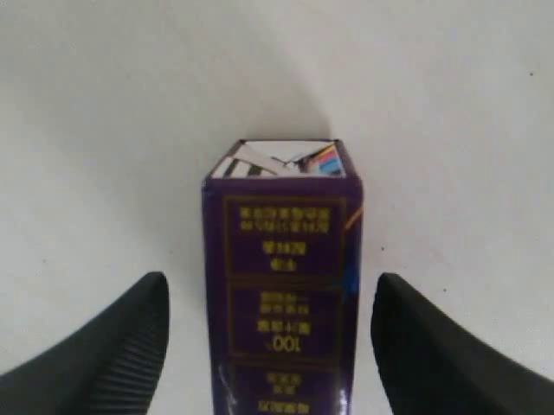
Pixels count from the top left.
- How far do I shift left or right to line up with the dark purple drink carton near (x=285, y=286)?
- Right by 0.2 cm
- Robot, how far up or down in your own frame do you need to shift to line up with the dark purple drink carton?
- Up by 2.1 cm
